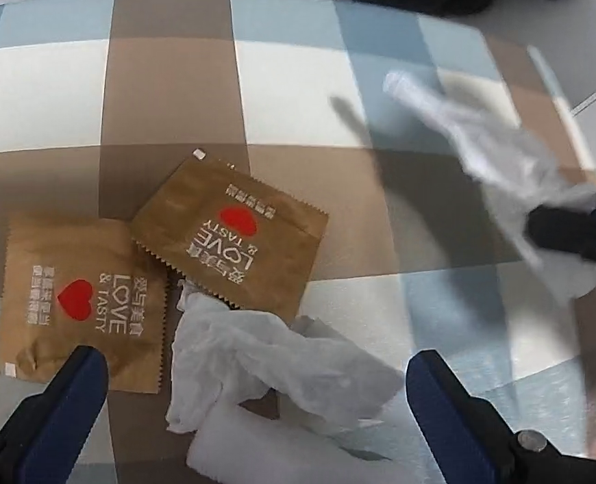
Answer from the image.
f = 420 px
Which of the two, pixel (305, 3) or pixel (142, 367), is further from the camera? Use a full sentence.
Of pixel (305, 3) and pixel (142, 367), the camera is farther from pixel (305, 3).

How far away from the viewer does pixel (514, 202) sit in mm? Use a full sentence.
In this image, the depth of pixel (514, 202) is roughly 143 mm.

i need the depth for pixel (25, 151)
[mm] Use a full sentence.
From the lens, pixel (25, 151) is about 143 mm away.

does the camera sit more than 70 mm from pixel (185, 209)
yes

